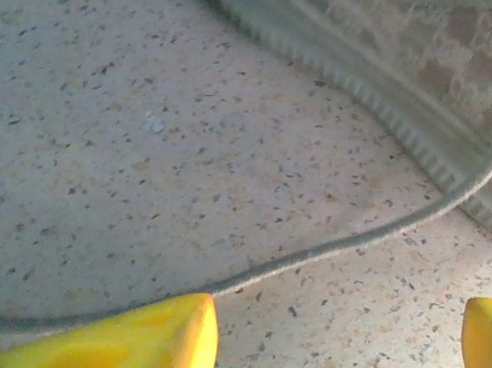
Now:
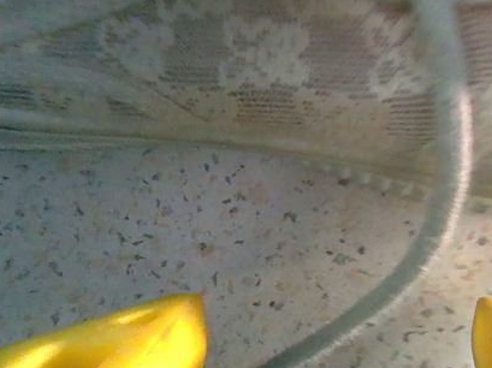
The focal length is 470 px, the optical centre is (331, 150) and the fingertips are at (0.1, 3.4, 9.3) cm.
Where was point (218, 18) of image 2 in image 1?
[434, 28]
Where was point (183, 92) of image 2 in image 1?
[403, 47]
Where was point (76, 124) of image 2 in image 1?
[334, 32]
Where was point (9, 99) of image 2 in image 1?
[313, 0]
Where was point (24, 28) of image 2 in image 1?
out of view
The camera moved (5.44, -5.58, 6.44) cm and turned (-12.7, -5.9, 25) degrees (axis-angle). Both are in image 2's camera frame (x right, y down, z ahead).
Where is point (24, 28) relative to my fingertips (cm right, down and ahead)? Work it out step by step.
In image 1: out of view, so can't triangulate
Depth by eye: about 8.6 cm
Right of the camera = (x - centre x) * depth / focal length = (24 - 331) * 8.6 / 470 = -5.6 cm
Down from the camera = (y - centre y) * depth / focal length = (28 - 150) * 8.6 / 470 = -2.2 cm
From the fingertips = (right, down, depth) - fingertips = (-5.6, -2.2, 8.6) - (0.1, 3.4, 9.3) = (-5.7, -5.6, -0.7) cm
Between the fingers? no
